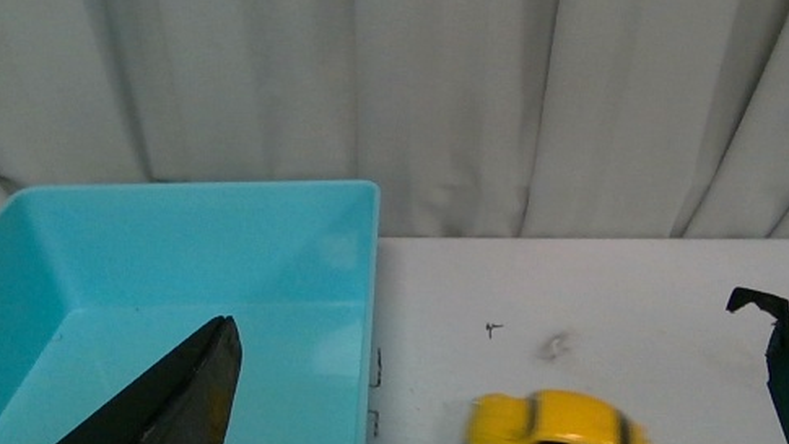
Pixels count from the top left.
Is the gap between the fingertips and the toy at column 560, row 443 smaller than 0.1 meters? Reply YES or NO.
NO
